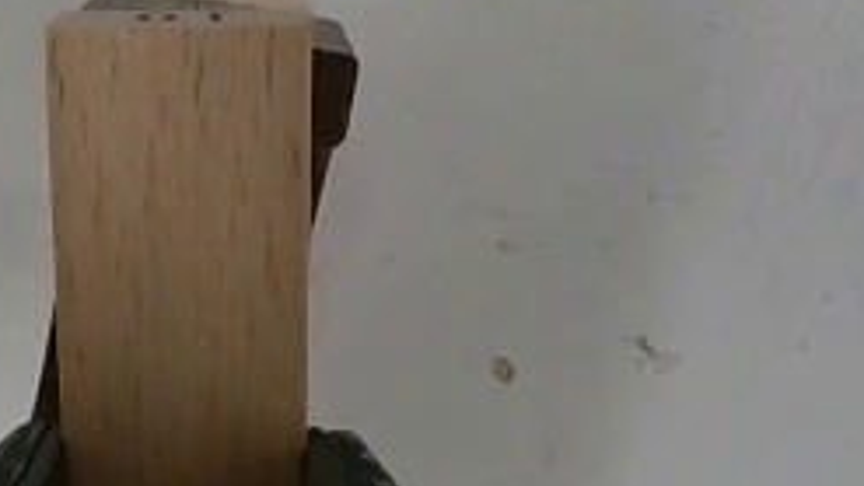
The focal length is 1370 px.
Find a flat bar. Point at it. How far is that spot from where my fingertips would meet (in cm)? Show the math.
Where the fingertips would meet: pixel (183, 459), depth ~ 14.9 cm
Flat bar: pixel (187, 361), depth ~ 14.1 cm
Forward = object depth - fingertip depth = 14.1 - 14.9 = -0.8 cm
Right of the fingertips ~ 0.1 cm
Down from the fingertips ~ -1.1 cm
Distance = sqrt(forward**2 + right**2 + down**2) = sqrt((-0.8)**2 + 0.1**2 + (-1.1)**2) = 1.4 cm
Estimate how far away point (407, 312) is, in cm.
25.6
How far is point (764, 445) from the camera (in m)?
0.263
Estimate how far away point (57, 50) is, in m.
0.133
